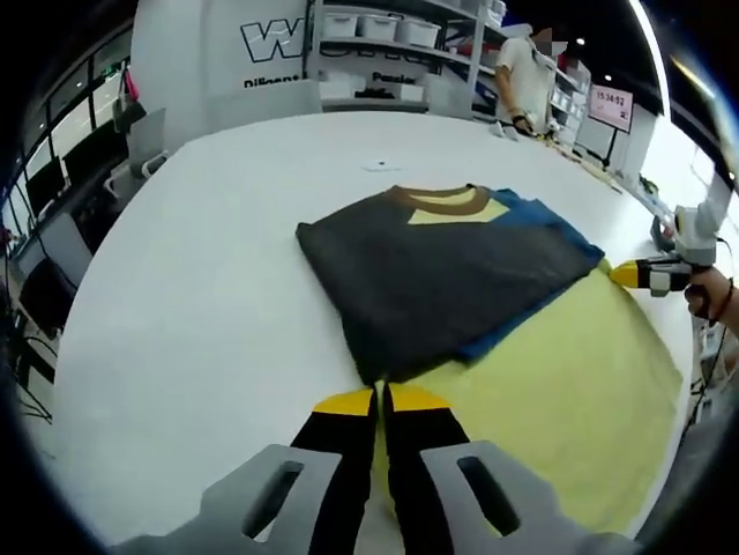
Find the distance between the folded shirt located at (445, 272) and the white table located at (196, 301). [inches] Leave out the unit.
7.6

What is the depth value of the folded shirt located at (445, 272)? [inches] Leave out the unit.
6.9

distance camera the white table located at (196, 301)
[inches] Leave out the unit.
6.1

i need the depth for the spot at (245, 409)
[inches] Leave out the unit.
4.3

